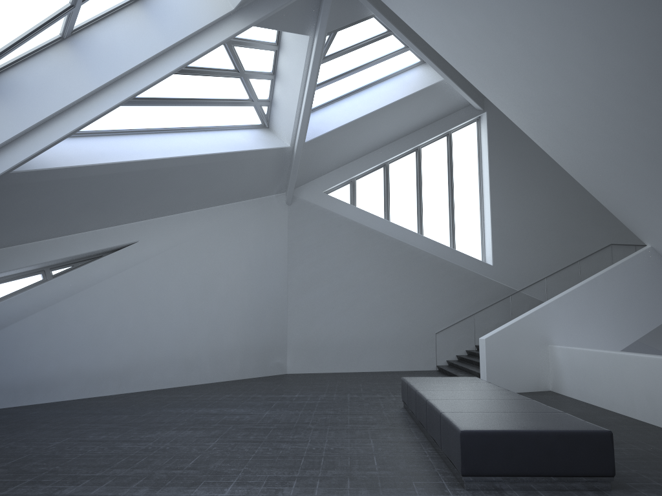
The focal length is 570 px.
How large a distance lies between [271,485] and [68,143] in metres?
9.33

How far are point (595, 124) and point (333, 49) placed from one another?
8568 mm

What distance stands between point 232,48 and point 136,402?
8.65 metres

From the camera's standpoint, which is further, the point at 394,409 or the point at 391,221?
the point at 391,221

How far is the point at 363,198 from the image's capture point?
67.8ft

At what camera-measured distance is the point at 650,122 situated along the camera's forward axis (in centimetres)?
936

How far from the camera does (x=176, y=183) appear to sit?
14.5 metres

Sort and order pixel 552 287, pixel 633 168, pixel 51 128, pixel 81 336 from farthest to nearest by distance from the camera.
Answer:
1. pixel 552 287
2. pixel 81 336
3. pixel 633 168
4. pixel 51 128

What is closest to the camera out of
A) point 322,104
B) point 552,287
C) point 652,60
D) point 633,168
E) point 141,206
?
point 652,60

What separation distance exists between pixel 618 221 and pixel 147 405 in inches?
753

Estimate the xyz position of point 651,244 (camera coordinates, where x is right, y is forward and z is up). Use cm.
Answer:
(869, 1555, 10)

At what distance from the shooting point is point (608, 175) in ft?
43.0

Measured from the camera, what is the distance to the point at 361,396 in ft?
41.7

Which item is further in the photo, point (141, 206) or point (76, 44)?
point (141, 206)

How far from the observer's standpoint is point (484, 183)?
21.7 metres

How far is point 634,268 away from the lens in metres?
15.4

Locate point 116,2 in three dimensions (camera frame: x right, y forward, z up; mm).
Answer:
(-3959, 10559, 4518)

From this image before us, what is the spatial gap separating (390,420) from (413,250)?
1114cm

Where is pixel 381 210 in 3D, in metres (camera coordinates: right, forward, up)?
(1.84, 20.80, 1.37)

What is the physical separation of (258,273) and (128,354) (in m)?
5.22

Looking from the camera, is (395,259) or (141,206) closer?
(141,206)

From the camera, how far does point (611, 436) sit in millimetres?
5584

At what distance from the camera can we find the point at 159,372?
14311 mm
